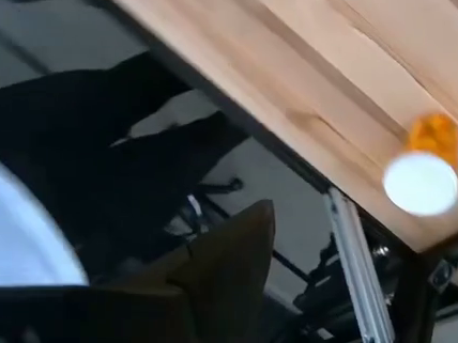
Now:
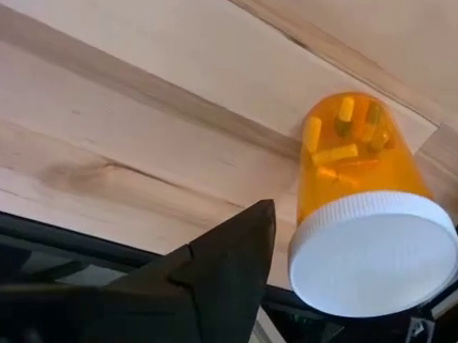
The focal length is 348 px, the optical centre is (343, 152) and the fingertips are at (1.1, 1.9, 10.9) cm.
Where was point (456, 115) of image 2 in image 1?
out of view
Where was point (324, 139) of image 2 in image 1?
[421, 133]
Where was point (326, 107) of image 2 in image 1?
[425, 117]
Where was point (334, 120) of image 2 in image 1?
[428, 125]
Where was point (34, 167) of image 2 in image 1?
[284, 108]
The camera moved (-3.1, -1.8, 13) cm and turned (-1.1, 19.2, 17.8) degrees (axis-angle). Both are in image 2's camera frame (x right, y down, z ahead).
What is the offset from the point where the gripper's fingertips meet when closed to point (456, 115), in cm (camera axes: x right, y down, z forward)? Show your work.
Match in image 1: out of view, so can't triangulate
Estimated depth ~ 14.9 cm
Right of the camera = (x - centre x) * depth / focal length = (456 - 343) * 14.9 / 348 = 4.8 cm
Down from the camera = (y - centre y) * depth / focal length = (115 - 152) * 14.9 / 348 = -1.6 cm
Offset = (right, down, depth) - fingertips = (4.8, -1.6, 14.9) - (1.1, 1.9, 10.9) = (3.7, -3.5, 4.0) cm
Between the fingers? no
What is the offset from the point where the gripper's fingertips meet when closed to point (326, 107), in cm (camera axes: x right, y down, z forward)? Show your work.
Match in image 1: (425, 117)
Lens distortion: small
With the camera's turn undone = (425, 117) rotated by (1.1, -19.2, -17.8) degrees = (293, 106)
Shift in x = 293 - 326 = -33 px
Pixels from centre = 293 - 343 = -50 px
Depth = (focal length * move right - pixels from centre * move ahead) / shift = (348 * (-3.1) - (-50) * 13) / (-33) = (-1078.8 - (-650)) / (-33) = -428.8 / (-33) = 13.0 cm
Right of the camera = (x - centre x) * depth / focal length = (326 - 343) * 13.0 / 348 = -0.6 cm
Down from the camera = (y - centre y) * depth / focal length = (107 - 152) * 13.0 / 348 = -1.7 cm
Offset = (right, down, depth) - fingertips = (-0.6, -1.7, 13.0) - (1.1, 1.9, 10.9) = (-1.7, -3.6, 2.1) cm
Between the fingers? no
